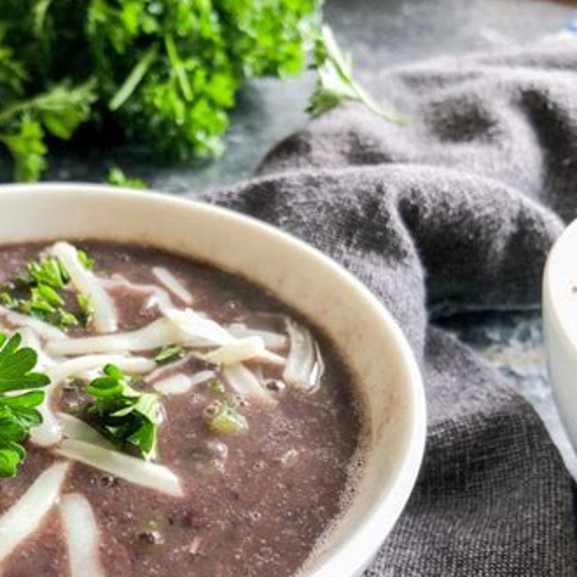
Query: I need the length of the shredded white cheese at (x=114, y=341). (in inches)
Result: 1.2 inches
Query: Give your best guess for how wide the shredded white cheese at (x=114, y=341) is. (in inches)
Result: 0.2 inches
